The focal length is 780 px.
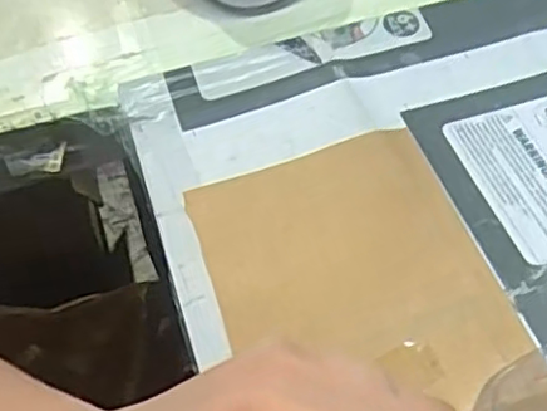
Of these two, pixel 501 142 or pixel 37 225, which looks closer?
pixel 501 142

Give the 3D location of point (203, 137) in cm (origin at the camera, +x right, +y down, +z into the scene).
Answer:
(-3.5, -3.4, 39.2)

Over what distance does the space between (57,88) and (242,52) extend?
9.9cm

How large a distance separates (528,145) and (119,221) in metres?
1.081

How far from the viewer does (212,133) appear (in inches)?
15.47

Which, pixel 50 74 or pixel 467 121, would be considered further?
pixel 50 74

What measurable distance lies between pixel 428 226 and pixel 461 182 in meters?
0.033

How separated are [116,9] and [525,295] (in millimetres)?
284

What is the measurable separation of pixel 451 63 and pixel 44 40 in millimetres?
226

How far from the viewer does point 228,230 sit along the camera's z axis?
0.363 m

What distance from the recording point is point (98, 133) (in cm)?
40.3

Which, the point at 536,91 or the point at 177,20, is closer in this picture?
the point at 536,91

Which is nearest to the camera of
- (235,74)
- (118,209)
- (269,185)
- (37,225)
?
(269,185)

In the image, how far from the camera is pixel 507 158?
36.8 cm

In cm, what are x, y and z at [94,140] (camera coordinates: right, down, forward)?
(-9.2, -3.4, 40.9)

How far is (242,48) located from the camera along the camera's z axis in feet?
1.380

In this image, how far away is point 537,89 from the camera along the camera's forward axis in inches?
15.46

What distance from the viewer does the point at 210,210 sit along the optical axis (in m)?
0.365

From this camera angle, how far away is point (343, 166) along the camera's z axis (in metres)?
0.370

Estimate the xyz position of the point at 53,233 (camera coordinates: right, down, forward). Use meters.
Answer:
(-0.346, 0.043, 1.252)

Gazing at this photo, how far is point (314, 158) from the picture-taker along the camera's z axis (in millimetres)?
375

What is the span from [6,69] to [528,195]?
0.914 feet

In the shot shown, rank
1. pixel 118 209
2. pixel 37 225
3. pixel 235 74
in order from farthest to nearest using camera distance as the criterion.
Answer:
pixel 118 209
pixel 37 225
pixel 235 74
